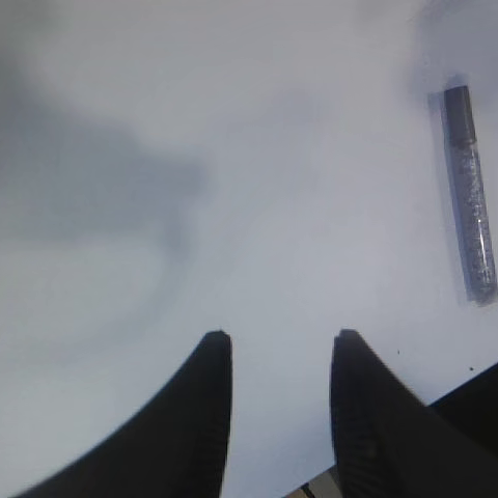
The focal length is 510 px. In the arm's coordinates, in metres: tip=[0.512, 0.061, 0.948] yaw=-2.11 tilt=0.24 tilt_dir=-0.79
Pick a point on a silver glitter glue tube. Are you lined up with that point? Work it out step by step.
Silver glitter glue tube: at (465, 160)
Spot straight below the gripper: (259, 245)
Offset right in the image ≈ 0.116 m
Offset up in the image ≈ 0.050 m
Image right, in the arm's axes = (cos(yaw), sin(yaw)) = (cos(-2.11), sin(-2.11)) = (-0.513, -0.858)
Image up, in the arm's axes = (-sin(yaw), cos(yaw)) = (0.858, -0.513)
Move = offset right × image right + offset up × image up = 0.116 × (-0.513, -0.858) + 0.050 × (0.858, -0.513) = (-0.017, -0.125) m
Goal = tip + move = (0.512, 0.061) + (-0.017, -0.125) = (0.495, -0.064) m
Distance to move = √((-0.017)² + (-0.125)²) = 0.126 m
Lined up (within 0.02 m)? 0.126 ≥ 0.02, so no
